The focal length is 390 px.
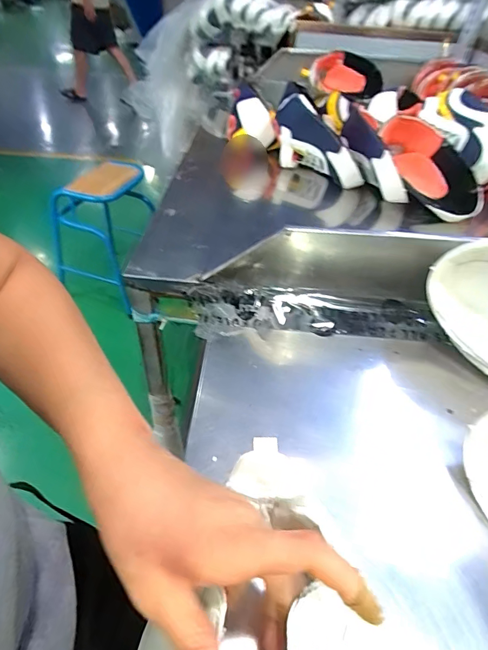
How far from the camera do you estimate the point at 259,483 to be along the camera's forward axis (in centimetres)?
26.8

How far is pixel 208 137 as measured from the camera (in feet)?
5.908

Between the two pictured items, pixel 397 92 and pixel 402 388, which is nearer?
pixel 402 388

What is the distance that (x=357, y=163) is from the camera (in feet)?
2.398

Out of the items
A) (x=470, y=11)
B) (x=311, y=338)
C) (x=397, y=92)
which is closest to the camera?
(x=311, y=338)

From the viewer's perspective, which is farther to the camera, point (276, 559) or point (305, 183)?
point (305, 183)

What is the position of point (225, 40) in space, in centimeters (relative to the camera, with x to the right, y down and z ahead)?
(-7.2, -112.4, 154.8)

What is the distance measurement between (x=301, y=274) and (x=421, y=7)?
1.383 metres

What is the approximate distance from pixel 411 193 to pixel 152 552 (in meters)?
0.700

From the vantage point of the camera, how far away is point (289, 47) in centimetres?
139.6

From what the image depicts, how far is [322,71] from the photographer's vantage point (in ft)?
4.376

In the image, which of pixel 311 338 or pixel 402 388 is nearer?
pixel 402 388

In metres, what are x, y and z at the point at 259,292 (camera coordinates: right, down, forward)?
(0.020, -0.042, 0.507)

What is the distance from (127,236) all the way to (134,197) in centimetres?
24.9

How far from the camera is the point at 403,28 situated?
4.559ft

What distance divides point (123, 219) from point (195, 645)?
195.4 cm

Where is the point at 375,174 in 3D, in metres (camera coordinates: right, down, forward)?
(0.240, -0.275, 0.716)

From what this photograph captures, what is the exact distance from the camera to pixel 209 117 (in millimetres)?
1752

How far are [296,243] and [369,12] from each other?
150.3 cm

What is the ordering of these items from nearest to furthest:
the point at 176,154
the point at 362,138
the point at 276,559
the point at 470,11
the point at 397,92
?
the point at 276,559 → the point at 362,138 → the point at 397,92 → the point at 470,11 → the point at 176,154

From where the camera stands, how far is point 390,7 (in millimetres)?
1351

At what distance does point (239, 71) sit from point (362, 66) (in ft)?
1.682

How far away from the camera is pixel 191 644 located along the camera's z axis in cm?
18.1
